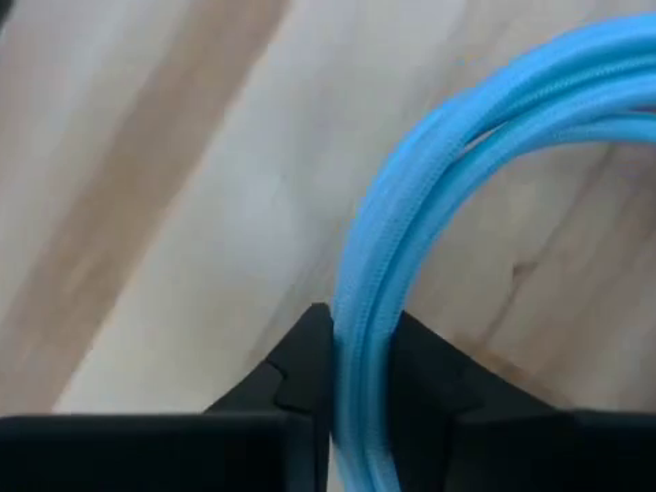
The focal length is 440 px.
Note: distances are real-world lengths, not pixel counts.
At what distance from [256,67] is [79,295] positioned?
3.60 inches

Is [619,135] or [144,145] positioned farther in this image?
[144,145]

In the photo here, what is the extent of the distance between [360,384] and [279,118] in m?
0.08

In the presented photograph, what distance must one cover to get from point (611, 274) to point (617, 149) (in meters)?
0.04

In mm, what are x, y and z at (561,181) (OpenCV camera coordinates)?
(67, -19, 128)

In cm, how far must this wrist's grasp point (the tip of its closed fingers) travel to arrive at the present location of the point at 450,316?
3.6

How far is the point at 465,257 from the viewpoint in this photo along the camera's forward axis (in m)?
0.13

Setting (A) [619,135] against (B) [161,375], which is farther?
(B) [161,375]

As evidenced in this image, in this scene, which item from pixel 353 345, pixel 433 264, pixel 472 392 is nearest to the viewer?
pixel 472 392

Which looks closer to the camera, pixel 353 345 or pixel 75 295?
pixel 353 345

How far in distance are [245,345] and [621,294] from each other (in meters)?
0.11

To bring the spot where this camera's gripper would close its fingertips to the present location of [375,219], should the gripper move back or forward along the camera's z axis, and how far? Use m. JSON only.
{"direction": "back", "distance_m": 0.021}

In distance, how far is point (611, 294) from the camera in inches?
5.01

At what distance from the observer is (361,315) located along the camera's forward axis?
0.09 meters

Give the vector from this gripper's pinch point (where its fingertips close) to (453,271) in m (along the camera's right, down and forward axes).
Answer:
(0.030, -0.013, 0.021)

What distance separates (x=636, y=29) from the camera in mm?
85

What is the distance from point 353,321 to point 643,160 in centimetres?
10.0

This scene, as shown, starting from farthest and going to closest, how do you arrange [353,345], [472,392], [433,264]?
[433,264]
[353,345]
[472,392]

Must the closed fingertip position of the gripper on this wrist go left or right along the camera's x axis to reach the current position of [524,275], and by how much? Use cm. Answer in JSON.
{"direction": "right", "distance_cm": 5.0}

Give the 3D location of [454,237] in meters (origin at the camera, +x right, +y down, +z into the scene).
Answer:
(0.037, -0.003, 0.131)

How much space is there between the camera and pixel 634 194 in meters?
0.13

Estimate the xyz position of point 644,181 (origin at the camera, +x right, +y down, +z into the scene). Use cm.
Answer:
(8.9, -1.8, 12.7)

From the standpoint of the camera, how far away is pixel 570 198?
12.8cm

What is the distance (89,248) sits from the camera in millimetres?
139

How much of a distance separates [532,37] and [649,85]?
0.168ft

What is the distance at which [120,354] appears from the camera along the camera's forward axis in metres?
0.14

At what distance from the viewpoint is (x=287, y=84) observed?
0.13 meters
